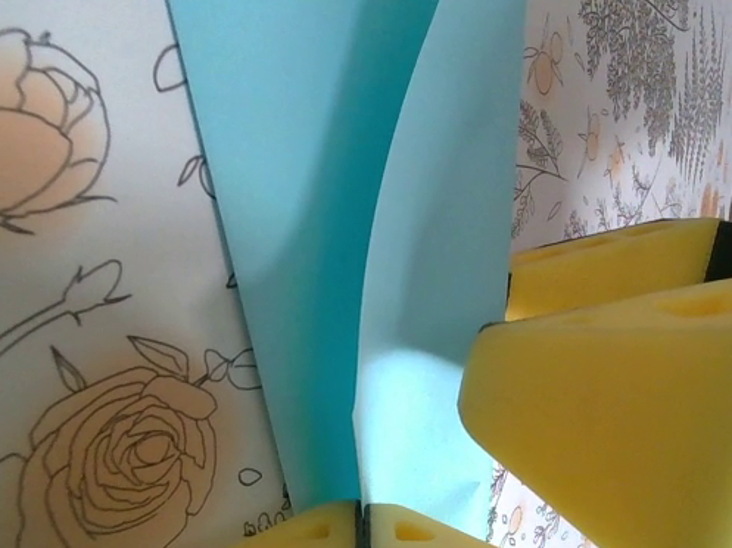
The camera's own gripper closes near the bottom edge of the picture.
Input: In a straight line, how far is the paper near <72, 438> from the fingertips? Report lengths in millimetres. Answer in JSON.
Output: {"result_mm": 49}
